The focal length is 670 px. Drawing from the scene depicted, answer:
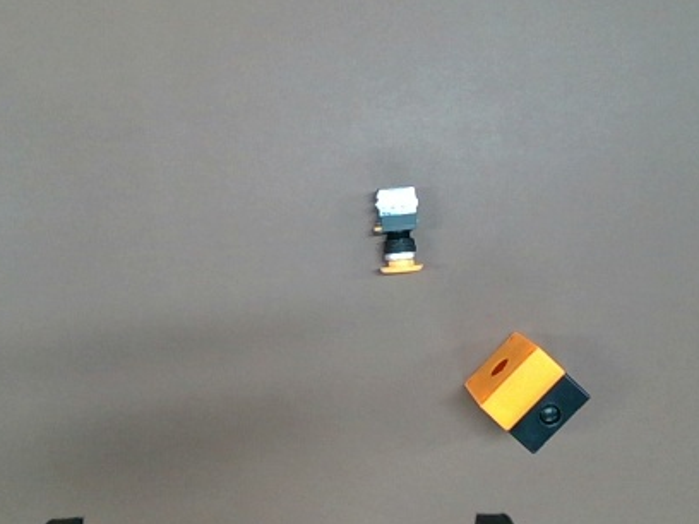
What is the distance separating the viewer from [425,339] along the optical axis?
63.5cm

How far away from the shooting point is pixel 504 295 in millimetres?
634

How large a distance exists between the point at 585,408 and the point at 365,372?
0.217 meters

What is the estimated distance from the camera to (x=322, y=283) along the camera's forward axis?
62.8 centimetres

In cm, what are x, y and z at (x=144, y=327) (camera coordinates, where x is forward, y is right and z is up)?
(62.7, -19.7, -6.3)

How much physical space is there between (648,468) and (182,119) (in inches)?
22.14

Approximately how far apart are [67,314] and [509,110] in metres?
0.458

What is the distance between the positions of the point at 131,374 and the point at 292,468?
182 millimetres

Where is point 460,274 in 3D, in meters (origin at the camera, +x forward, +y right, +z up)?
(0.630, 0.104, -0.012)

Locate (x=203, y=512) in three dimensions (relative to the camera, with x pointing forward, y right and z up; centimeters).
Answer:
(64.6, -14.6, -25.0)

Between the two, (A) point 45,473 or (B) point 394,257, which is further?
(A) point 45,473

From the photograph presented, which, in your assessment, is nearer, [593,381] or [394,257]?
[394,257]

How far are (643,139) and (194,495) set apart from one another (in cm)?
54.7

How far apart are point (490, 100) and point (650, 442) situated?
36.7 cm

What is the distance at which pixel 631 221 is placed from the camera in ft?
2.069

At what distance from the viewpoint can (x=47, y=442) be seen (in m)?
0.634

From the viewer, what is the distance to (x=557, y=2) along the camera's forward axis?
0.609 meters

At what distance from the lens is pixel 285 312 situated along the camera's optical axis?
0.629 metres

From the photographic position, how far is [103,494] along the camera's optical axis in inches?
25.23

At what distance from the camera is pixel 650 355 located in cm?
64.4
